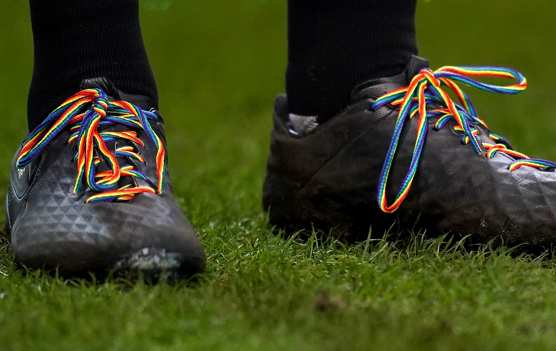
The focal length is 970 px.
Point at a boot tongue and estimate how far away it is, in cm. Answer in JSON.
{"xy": [117, 142], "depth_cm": 58.2}
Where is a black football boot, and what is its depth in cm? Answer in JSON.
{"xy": [108, 208], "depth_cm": 54.4}
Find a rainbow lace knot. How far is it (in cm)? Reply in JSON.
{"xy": [96, 141], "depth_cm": 57.5}
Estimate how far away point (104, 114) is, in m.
0.585
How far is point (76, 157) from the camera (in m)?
0.575
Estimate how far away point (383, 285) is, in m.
0.538
